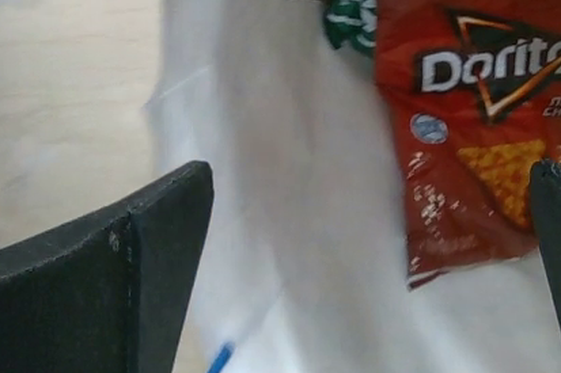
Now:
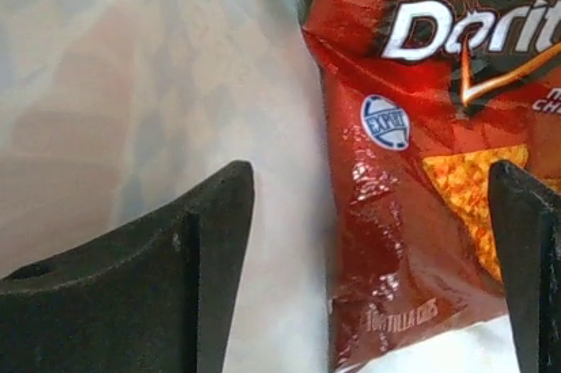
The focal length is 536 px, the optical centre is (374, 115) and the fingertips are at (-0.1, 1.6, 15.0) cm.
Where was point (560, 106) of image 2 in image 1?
out of view
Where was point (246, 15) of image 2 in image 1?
[342, 75]
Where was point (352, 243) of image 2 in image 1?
[412, 201]
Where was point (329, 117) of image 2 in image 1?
[394, 129]
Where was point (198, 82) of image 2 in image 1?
[322, 115]
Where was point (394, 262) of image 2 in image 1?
[441, 212]
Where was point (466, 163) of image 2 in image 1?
[492, 152]
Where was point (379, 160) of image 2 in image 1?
[424, 151]
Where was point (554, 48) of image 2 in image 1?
[545, 69]
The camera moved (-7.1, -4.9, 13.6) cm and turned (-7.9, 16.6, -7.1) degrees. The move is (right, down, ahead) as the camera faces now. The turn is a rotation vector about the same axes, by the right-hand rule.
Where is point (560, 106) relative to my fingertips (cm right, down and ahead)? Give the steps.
Match in image 1: out of view, so can't triangulate
Depth by eye ≈ 24.2 cm
Right of the camera = (x - centre x) * depth / focal length = (560 - 374) * 24.2 / 536 = 8.4 cm
Down from the camera = (y - centre y) * depth / focal length = (106 - 115) * 24.2 / 536 = -0.4 cm
From the fingertips = (right, down, depth) - fingertips = (8.4, -0.4, 24.2) - (-0.1, 1.6, 15.0) = (8.5, -2.0, 9.2) cm
Between the fingers? no
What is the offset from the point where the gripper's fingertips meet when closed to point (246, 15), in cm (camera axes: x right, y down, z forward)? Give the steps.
Match in image 1: (342, 75)
Lens distortion: small
With the camera's turn undone = (342, 75) rotated by (7.9, -16.6, 7.1) degrees = (187, -20)
Shift in x = 187 - 246 = -59 px
Pixels from centre = 187 - 374 = -187 px
Depth = (focal length * move right - pixels from centre * move ahead) / shift = (536 * (-7.1) - (-187) * 13.6) / (-59) = (-3805.6 - (-2543.2)) / (-59) = -1262.4 / (-59) = 21.4 cm
Right of the camera = (x - centre x) * depth / focal length = (246 - 374) * 21.4 / 536 = -5.1 cm
Down from the camera = (y - centre y) * depth / focal length = (15 - 115) * 21.4 / 536 = -4.0 cm
From the fingertips = (right, down, depth) - fingertips = (-5.1, -4.0, 21.4) - (-0.1, 1.6, 15.0) = (-5.0, -5.6, 6.4) cm
Between the fingers? no
